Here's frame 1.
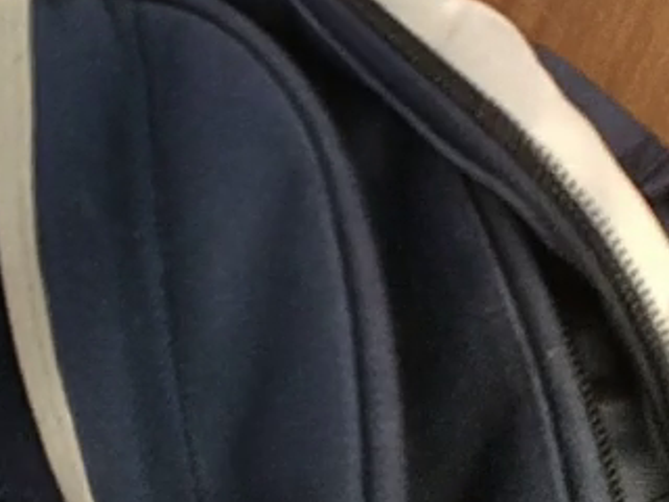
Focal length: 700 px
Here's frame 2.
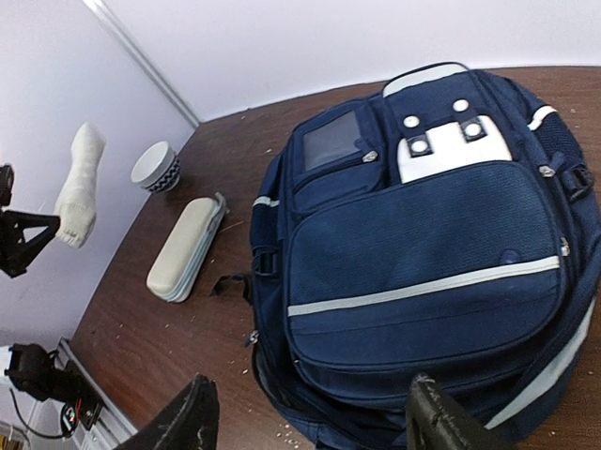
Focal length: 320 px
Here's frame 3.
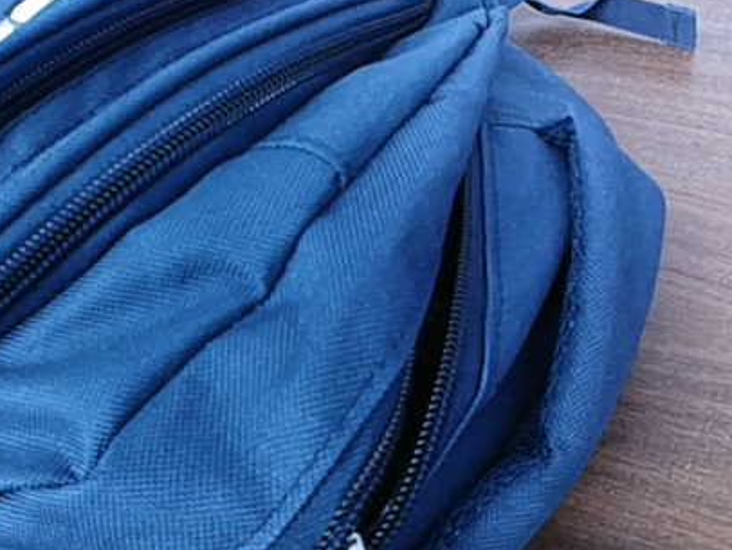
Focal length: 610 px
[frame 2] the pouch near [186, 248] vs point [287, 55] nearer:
pouch near [186, 248]
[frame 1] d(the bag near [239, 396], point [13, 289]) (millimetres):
37
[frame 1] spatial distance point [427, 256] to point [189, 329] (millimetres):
36
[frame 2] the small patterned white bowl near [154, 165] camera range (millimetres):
642
